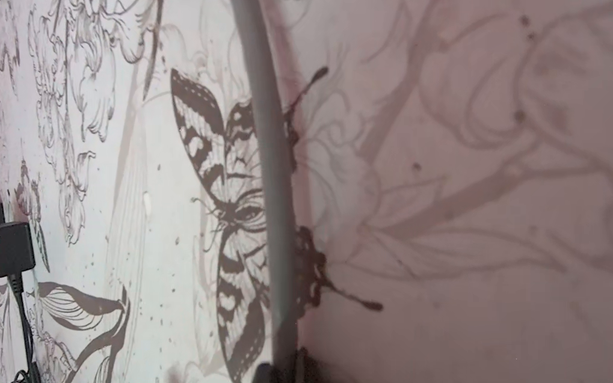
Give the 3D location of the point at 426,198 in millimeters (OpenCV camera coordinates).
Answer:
(20, 1, 72)

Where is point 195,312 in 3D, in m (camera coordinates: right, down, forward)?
(-0.038, 0.037, 0.138)

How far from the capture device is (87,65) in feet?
0.57

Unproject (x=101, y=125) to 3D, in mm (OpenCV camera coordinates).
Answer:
(-90, -28, 172)

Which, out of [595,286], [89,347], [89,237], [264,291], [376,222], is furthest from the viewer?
[89,347]

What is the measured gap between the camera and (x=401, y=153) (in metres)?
0.07

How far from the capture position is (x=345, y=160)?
0.271 feet

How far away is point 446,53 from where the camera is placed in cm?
6.5

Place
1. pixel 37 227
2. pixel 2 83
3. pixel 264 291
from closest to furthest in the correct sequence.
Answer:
pixel 264 291 < pixel 37 227 < pixel 2 83

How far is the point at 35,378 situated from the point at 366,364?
38.4cm

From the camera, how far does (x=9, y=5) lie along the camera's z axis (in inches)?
10.34

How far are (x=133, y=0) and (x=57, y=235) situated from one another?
17.7cm

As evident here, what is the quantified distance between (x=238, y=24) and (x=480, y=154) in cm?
6.4

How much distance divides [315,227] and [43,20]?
0.21 meters

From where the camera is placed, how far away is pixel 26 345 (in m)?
0.37

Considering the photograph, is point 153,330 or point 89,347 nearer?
point 153,330

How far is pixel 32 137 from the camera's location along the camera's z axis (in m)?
0.27

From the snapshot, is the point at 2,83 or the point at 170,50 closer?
the point at 170,50

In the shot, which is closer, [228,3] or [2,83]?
[228,3]

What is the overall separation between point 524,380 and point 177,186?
0.345 ft

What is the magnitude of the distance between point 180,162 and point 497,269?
9.7cm

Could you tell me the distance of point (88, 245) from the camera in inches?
8.26

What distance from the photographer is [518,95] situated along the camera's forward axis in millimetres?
59
